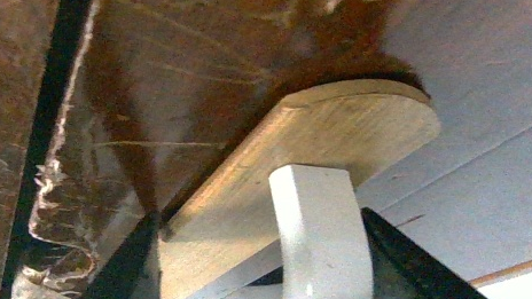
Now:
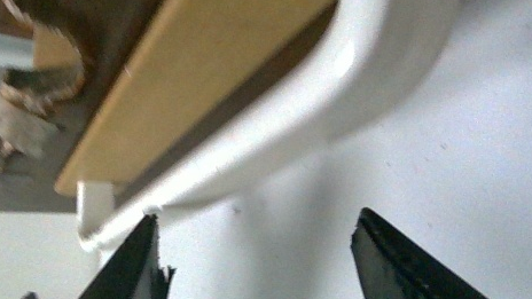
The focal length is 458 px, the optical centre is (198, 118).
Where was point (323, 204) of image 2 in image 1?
out of view
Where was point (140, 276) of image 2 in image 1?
on the gripper
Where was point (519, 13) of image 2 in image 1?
out of view
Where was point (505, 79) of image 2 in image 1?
out of view
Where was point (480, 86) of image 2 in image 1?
out of view
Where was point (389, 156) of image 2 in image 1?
out of view
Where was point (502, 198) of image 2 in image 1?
out of view
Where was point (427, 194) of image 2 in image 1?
out of view
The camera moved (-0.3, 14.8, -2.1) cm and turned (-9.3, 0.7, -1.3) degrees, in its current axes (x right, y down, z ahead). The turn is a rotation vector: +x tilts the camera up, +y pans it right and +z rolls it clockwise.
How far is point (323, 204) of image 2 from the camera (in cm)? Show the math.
Match in image 1: out of view, so can't triangulate
Estimated depth ≈ 29.3 cm
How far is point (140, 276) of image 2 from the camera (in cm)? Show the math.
Match in image 1: it moves with the camera, so can't triangulate
Estimated depth ≈ 8.0 cm
